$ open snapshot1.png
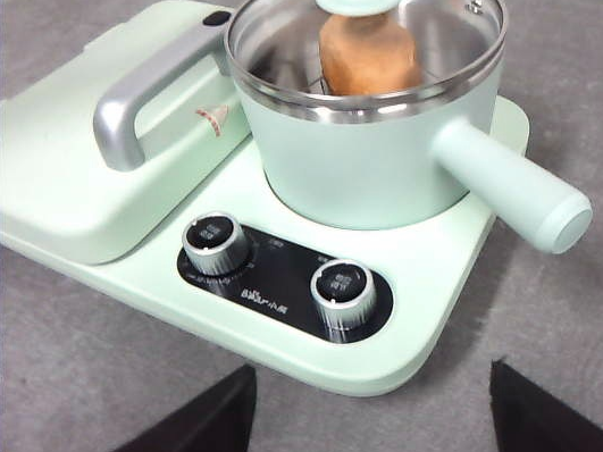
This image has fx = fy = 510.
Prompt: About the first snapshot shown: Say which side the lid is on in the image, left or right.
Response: right

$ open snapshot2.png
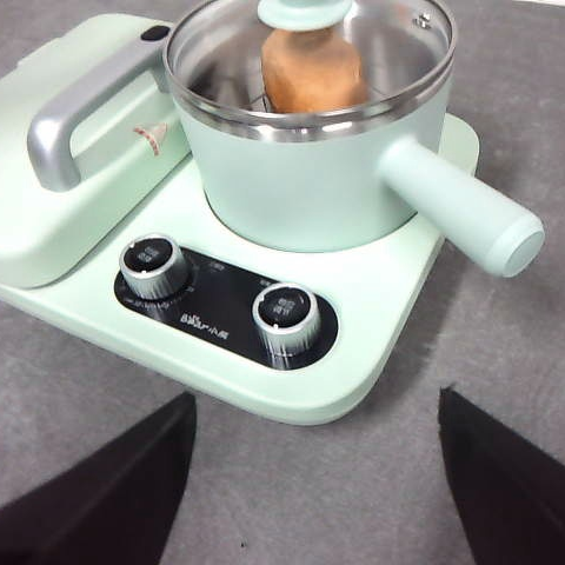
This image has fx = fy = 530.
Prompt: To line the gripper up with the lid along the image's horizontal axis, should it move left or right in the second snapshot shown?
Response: right

